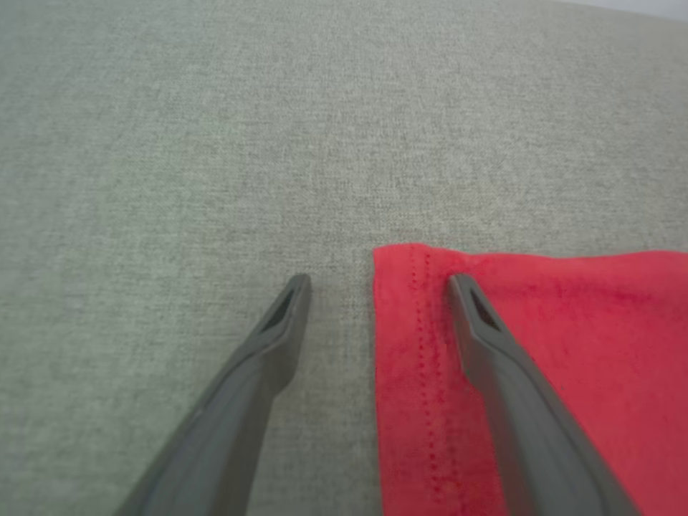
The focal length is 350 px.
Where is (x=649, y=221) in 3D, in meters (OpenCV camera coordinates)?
(0.095, -0.011, 0.098)

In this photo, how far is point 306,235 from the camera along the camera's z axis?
0.335 feet

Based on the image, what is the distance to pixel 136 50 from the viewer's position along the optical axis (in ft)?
0.46

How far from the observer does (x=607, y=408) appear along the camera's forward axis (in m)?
0.08

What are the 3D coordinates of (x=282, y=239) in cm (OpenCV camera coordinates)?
(-1.8, -0.5, 10.2)

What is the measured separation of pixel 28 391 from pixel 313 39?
14.8 centimetres

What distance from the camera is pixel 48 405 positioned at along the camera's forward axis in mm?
88

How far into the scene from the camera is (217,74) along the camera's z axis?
0.432 feet

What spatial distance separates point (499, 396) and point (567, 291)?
0.142 feet

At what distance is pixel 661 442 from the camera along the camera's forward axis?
0.07 metres

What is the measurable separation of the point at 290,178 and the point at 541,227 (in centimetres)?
7.8

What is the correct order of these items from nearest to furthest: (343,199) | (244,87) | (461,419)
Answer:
(461,419) < (343,199) < (244,87)

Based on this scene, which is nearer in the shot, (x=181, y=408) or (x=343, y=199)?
(x=181, y=408)

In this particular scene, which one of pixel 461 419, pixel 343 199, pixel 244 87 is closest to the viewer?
pixel 461 419

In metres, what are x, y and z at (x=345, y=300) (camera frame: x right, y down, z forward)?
(0.000, 0.012, 0.094)

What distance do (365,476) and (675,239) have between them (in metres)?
0.11

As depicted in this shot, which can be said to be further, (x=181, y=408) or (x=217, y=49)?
(x=217, y=49)

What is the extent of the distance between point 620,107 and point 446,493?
0.14 metres

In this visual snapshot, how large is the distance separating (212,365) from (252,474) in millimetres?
29

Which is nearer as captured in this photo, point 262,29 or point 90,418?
point 90,418

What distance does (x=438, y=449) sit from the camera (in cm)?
7.8

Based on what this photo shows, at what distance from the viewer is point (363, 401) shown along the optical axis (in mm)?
85

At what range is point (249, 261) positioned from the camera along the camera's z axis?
0.10 meters
